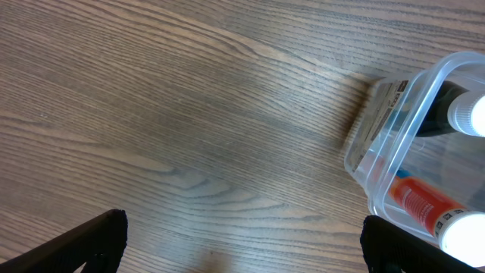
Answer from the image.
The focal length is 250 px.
Tell me the gap between the fingertips and the round white cap at 467,107. Round it.
=> Approx. 16 cm
